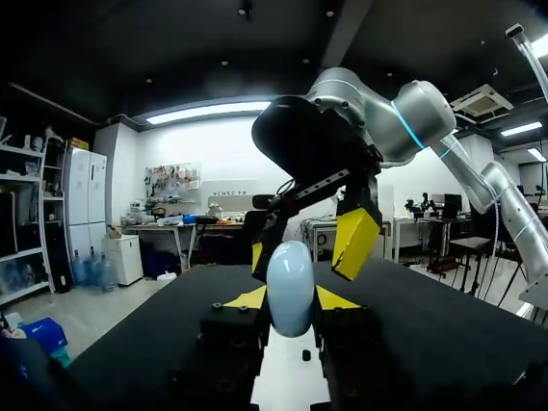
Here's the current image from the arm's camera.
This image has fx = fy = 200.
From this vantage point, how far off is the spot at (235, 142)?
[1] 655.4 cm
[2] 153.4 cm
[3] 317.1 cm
3
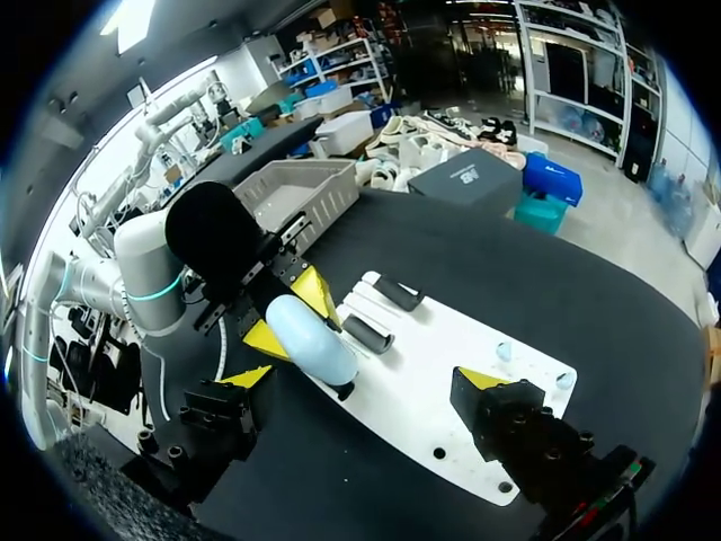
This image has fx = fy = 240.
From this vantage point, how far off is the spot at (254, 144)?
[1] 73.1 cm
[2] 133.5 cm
2
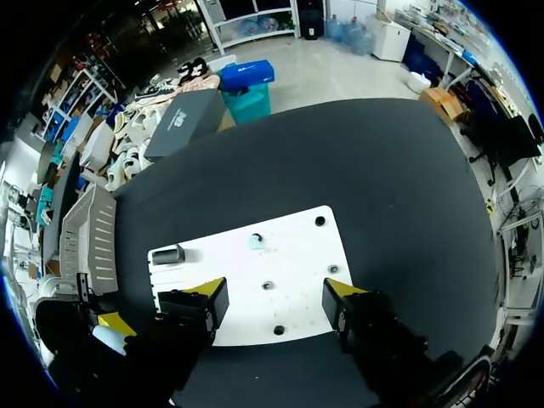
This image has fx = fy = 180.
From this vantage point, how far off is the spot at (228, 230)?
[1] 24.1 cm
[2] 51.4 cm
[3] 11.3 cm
1
